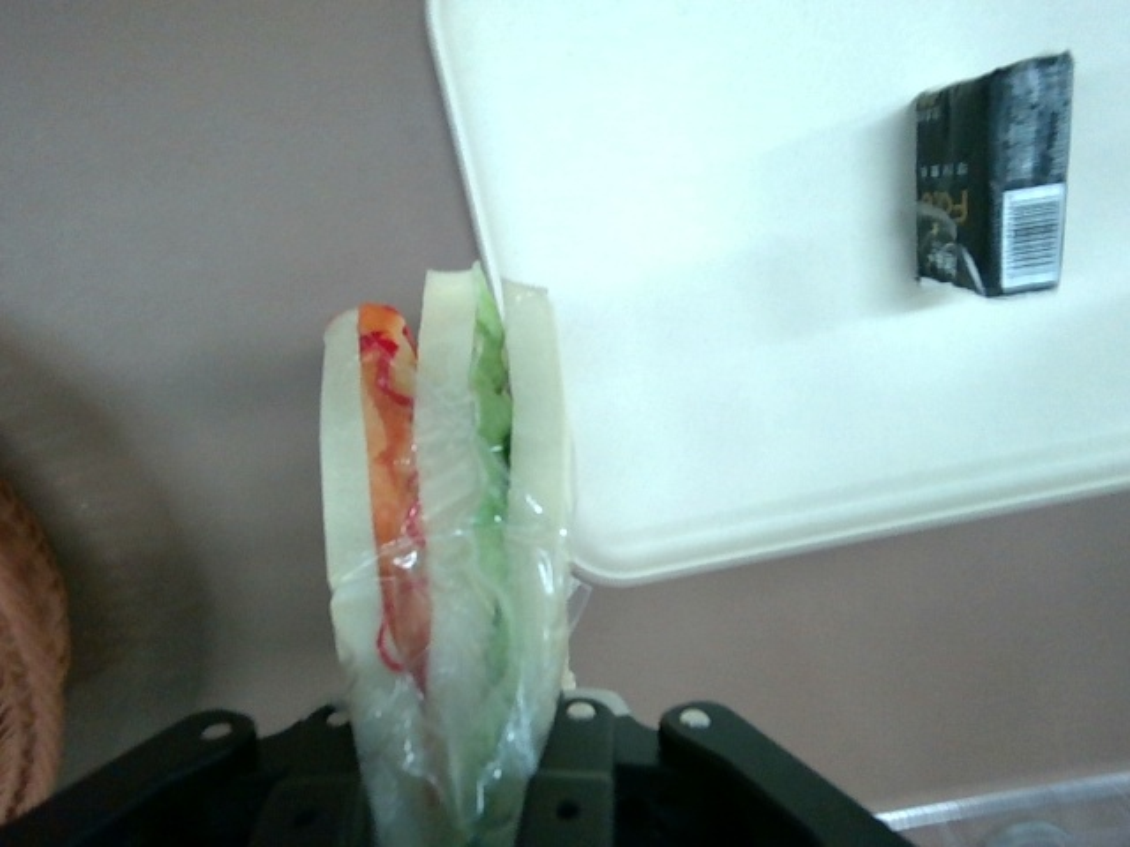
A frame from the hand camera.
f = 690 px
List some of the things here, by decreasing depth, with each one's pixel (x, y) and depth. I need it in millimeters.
1. white tray: [710, 202], 277 mm
2. small black box: [993, 149], 217 mm

